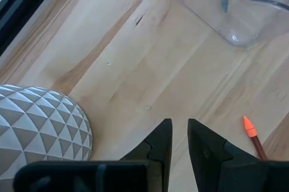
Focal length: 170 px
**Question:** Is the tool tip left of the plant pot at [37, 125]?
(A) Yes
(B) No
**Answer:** B

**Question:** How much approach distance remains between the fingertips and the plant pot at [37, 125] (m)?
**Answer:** 0.014m.

